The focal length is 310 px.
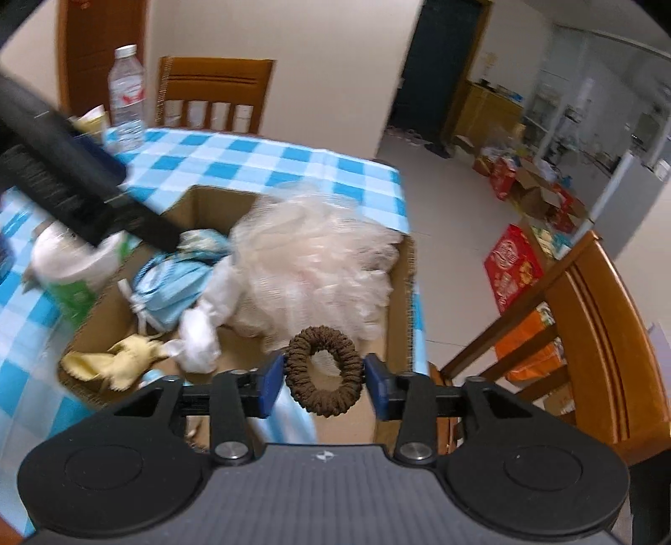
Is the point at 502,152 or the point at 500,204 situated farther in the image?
the point at 502,152

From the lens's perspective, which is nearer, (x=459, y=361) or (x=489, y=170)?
(x=459, y=361)

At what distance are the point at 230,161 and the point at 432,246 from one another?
1504 millimetres

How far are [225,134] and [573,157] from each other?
14.861 ft

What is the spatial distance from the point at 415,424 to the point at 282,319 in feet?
0.53

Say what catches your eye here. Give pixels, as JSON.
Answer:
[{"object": "clear plastic water bottle", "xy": [126, 98]}]

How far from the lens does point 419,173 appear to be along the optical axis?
8.100 ft

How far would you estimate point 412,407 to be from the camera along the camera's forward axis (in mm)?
76

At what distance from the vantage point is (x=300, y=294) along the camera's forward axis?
21.4 cm

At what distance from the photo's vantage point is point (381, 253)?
25.4 cm

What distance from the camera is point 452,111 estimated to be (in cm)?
314.8

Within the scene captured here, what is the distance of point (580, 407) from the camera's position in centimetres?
31.3

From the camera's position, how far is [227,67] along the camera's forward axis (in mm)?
743

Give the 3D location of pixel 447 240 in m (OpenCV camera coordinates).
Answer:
(0.775, -0.297, 1.857)

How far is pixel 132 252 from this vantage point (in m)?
0.24

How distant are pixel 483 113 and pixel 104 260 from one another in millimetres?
3815

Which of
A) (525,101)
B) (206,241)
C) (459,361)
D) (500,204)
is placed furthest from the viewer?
(525,101)

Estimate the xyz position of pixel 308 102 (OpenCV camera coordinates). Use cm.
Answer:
(-11.1, -123.7, 181.6)
